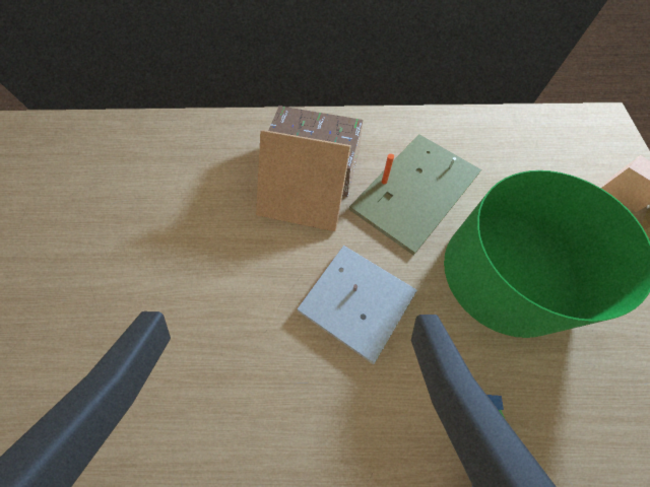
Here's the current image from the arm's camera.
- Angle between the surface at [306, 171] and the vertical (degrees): 41
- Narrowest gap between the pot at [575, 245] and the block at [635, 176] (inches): 5.0
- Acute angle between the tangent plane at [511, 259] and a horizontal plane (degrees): 0
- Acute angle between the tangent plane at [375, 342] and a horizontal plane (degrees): 0
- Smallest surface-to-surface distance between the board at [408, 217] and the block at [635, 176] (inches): 6.8
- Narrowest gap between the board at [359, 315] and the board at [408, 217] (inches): 1.8
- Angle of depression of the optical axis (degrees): 65
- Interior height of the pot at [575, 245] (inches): 4.0
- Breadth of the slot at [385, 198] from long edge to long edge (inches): 0.4
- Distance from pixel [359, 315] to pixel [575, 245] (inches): 11.4
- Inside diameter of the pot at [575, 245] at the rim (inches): 6.4
